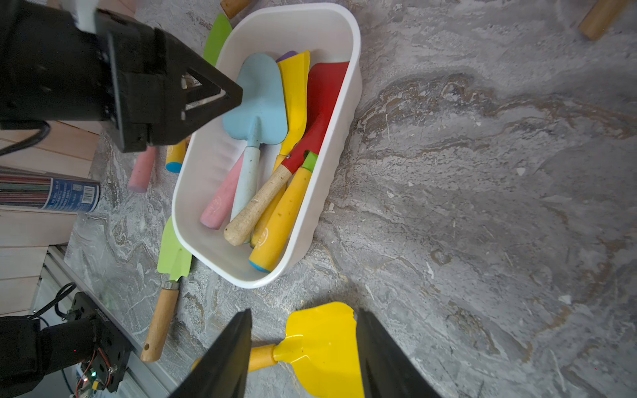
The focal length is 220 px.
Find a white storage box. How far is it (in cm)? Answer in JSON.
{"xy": [319, 27], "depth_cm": 21.1}
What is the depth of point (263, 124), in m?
0.254
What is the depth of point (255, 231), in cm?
22.7
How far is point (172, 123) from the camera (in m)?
0.142
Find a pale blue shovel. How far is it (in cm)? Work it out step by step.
Location: (255, 122)
Endpoints: (231, 137), (287, 132)
Apparent size = sqrt((287 - 231)^2 + (137 - 132)^2) = 56 px
Physical size ≈ 6.5 cm
Distance = focal length * physical size / apparent size = 220 * 6.5 / 56 = 25.5 cm
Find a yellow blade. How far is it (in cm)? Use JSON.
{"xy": [293, 67], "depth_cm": 23.5}
